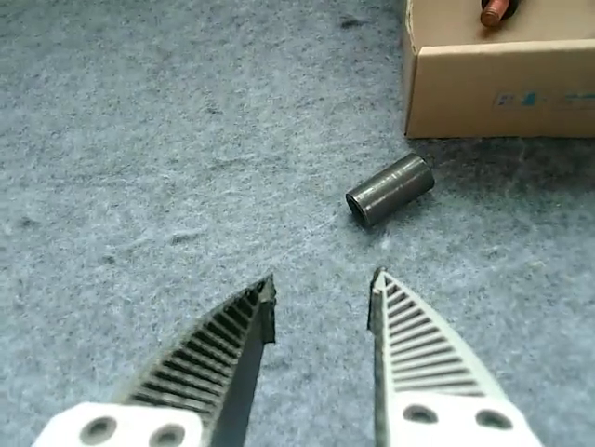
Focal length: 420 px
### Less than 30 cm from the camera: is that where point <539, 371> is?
yes

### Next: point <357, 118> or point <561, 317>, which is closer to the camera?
point <561, 317>

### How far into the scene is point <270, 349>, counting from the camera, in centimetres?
roughly 16.7 cm

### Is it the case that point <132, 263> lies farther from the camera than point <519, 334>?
yes

